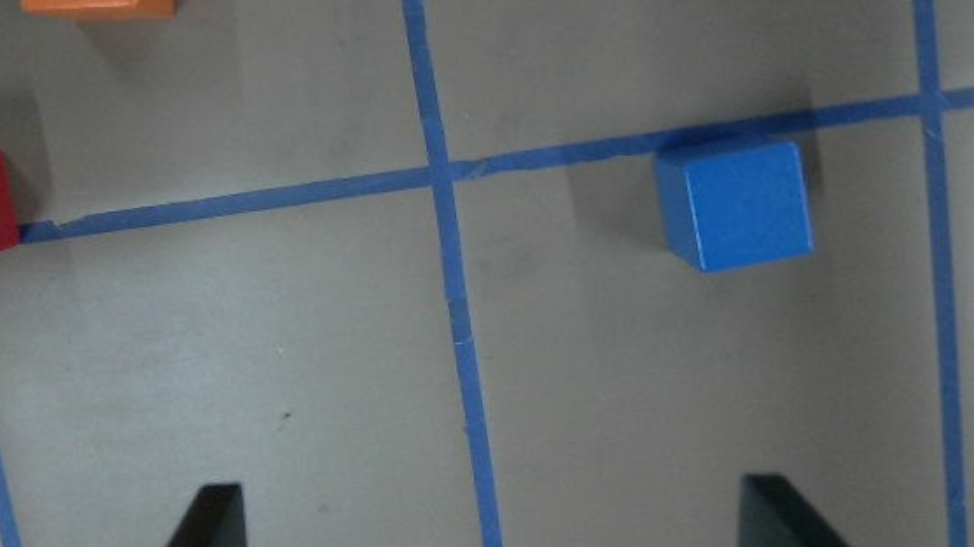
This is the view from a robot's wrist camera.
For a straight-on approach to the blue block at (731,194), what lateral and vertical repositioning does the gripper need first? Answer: Roughly 11.8 cm right and 4.1 cm up.
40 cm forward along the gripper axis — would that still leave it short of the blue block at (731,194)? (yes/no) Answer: no
